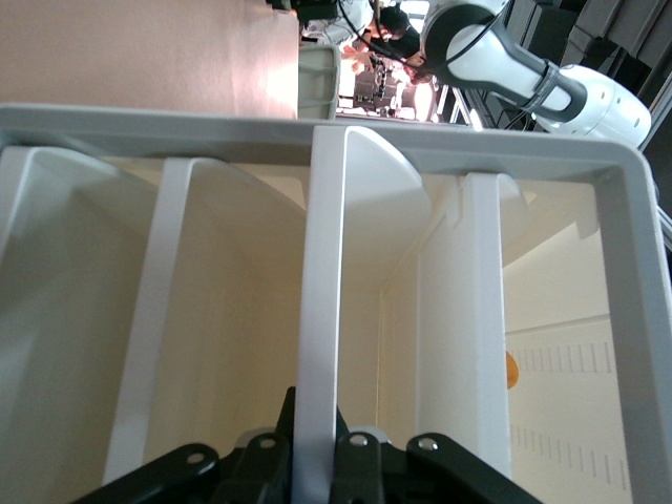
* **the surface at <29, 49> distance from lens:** 20 centimeters.
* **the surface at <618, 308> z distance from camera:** 17 centimeters.
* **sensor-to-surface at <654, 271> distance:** 16 centimeters.
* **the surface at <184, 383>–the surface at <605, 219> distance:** 21 centimeters.
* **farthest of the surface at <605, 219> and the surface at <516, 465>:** The surface at <516, 465>.
